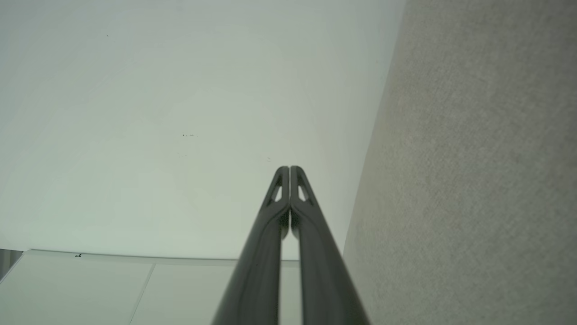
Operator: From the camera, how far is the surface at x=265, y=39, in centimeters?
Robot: 44.0 cm
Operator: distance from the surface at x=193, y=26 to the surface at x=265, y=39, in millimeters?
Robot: 146 mm
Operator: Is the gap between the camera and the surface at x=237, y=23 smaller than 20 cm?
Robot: no
